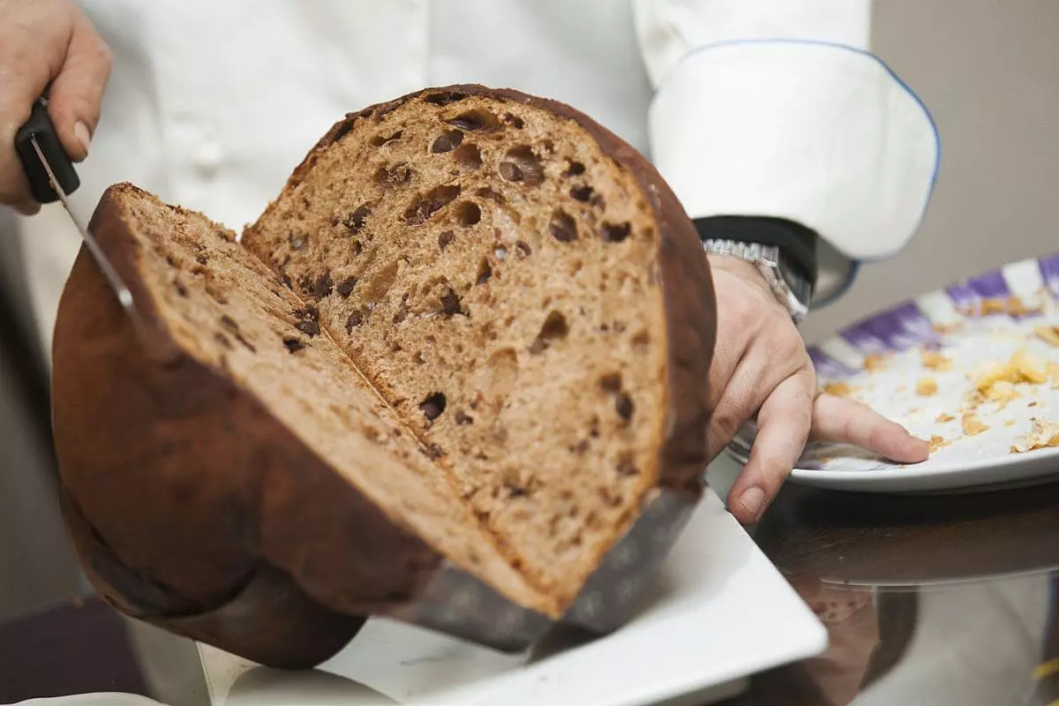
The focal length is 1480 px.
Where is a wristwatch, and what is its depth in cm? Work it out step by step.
Pixel: (771, 272)
Edges: (710, 238), (810, 301)
Span in pixels = √((810 − 710)² + (301 − 238)²) = 118 px
Actual span ≈ 5.6 cm
Depth = focal length × actual span / span in pixels = 1480 × 5.6 / 118 = 70.2 cm
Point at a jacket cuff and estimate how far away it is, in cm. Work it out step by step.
Pixel: (799, 142)
Edges: (655, 100), (934, 180)
Span in pixels = √((934 − 655)² + (180 − 100)²) = 290 px
Actual span ≈ 14.4 cm
Depth = focal length × actual span / span in pixels = 1480 × 14.4 / 290 = 73.5 cm
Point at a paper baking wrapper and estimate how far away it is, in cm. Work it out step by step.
Pixel: (586, 610)
Edges: (388, 616), (698, 499)
Span in pixels = √((698 − 388)² + (616 − 499)²) = 331 px
Actual span ≈ 10.6 cm
Depth = focal length × actual span / span in pixels = 1480 × 10.6 / 331 = 47.4 cm
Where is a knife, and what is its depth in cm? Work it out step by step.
Pixel: (59, 187)
Edges: (30, 113), (138, 325)
Span in pixels = √((138 − 30)² + (325 − 113)²) = 238 px
Actual span ≈ 9.7 cm
Depth = focal length × actual span / span in pixels = 1480 × 9.7 / 238 = 60.3 cm
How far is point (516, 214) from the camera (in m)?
0.552
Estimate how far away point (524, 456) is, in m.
0.509
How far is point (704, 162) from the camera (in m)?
0.718
